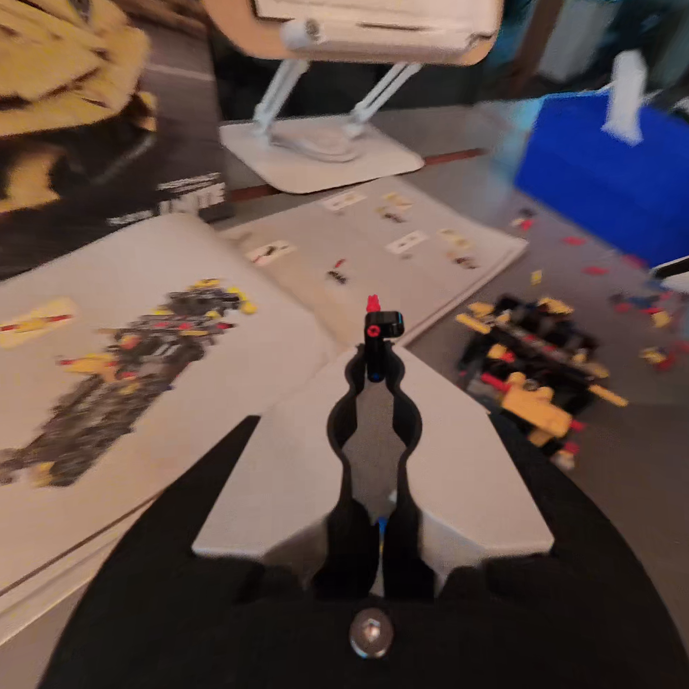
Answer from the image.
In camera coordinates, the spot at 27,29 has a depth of 22.5 cm.
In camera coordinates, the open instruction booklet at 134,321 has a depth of 25.4 cm.
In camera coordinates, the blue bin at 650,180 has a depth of 38.0 cm.
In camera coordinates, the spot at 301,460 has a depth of 8.1 cm.
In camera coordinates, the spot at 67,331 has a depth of 24.7 cm.
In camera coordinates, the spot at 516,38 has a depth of 471.0 cm.
